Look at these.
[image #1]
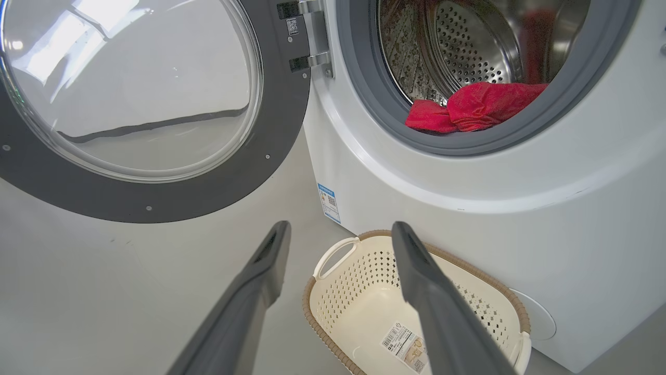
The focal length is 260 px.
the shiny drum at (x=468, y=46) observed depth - 0.55 m
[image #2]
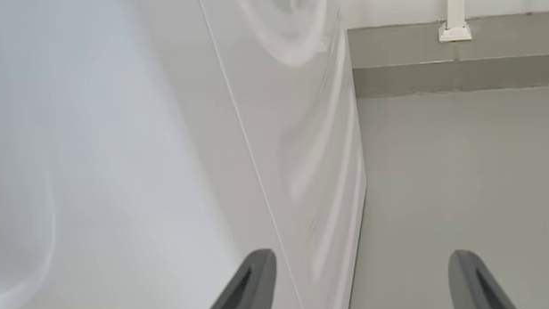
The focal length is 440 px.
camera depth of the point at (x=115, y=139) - 0.20 m
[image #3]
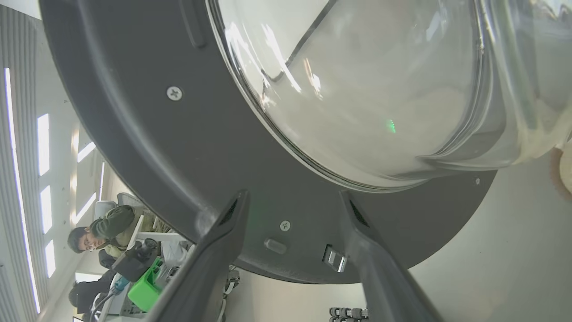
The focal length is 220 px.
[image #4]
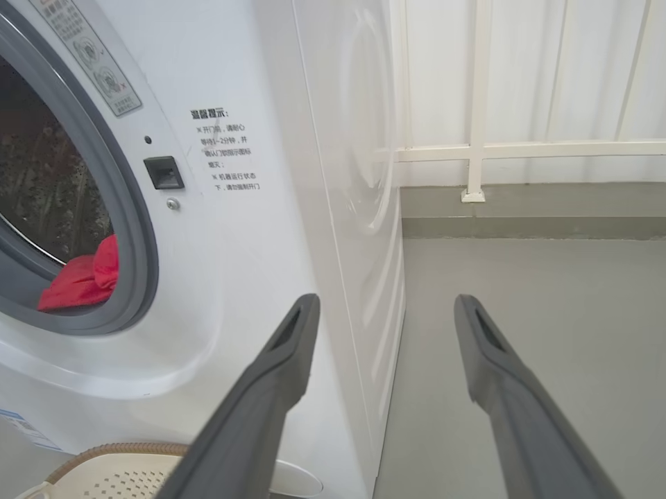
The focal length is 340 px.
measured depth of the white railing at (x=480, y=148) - 0.86 m
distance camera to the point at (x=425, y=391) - 0.55 m
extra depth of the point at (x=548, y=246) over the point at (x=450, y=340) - 0.18 m
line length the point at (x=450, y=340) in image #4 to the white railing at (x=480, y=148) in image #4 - 0.53 m
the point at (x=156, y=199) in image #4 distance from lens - 0.25 m
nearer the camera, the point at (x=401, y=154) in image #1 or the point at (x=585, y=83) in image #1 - the point at (x=585, y=83) in image #1
